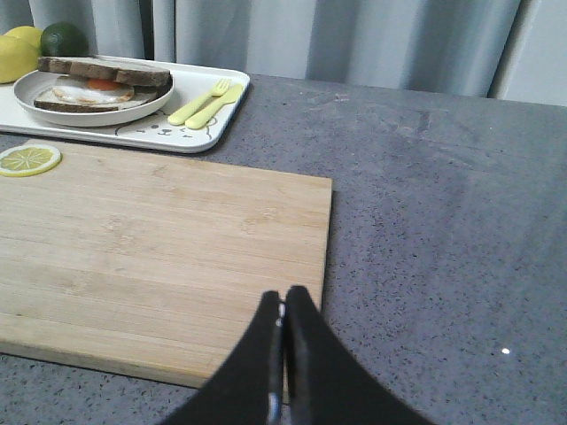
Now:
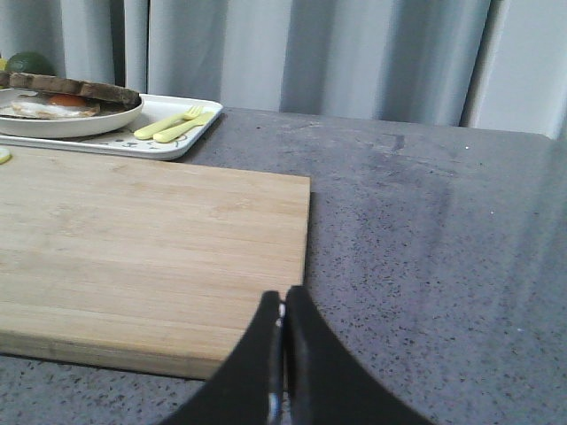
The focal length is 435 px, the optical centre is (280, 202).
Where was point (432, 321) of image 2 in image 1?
[430, 341]
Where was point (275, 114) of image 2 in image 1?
[302, 84]
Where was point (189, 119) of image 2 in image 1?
[218, 95]
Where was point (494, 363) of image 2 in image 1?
[477, 385]
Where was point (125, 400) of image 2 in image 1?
hidden
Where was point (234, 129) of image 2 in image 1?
[261, 107]
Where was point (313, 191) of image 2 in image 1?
[334, 190]
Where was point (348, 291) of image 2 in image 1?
[360, 308]
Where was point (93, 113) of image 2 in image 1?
[128, 98]
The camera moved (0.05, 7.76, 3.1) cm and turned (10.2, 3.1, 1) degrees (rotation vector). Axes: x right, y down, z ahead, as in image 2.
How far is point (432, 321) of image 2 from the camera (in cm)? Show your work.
Same point in image 1: (430, 341)
Lens distortion: small
With the camera's turn undone = (430, 341) rotated by (-10.2, -3.1, -1) degrees = (418, 426)
Shift in y = 426 − 321 = 105 px
Pixels from centre = 426 − 202 = 224 px
Depth = (focal length × move down − pixels from centre × move ahead) ÷ shift = (435 × 7.76 − 224 × 3.1) ÷ 105 = (3375.6 − 694.4) ÷ 105 = 2681.2 ÷ 105 = 25.5 cm
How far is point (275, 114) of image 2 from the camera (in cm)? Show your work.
Same point in image 1: (302, 84)
Lens distortion: small
With the camera's turn undone = (302, 84) rotated by (-10.2, -3.1, -1) degrees = (277, 164)
Shift in y = 164 − 114 = 50 px
Pixels from centre = 164 − 202 = -38 px
Depth = (focal length × move down − pixels from centre × move ahead) ÷ shift = (435 × 7.76 − (-38) × 3.1) ÷ 50 = (3375.6 − (-117.8)) ÷ 50 = 3493.4 ÷ 50 = 69.9 cm
